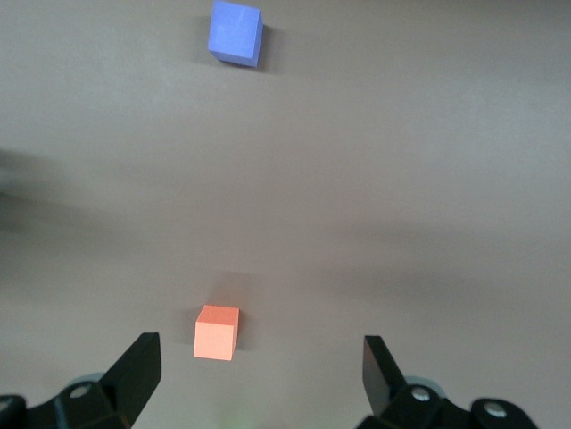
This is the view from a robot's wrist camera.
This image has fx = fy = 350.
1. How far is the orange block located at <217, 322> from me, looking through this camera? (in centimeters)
55.1 centimeters
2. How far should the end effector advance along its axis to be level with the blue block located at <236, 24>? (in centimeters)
31.2 centimeters
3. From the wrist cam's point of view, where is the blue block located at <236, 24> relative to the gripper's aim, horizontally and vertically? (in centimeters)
Left 5.2 centimeters, up 27.2 centimeters
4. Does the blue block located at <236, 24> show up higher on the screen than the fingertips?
Yes
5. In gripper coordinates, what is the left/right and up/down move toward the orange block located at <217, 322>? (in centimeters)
Left 9.8 centimeters, down 15.4 centimeters
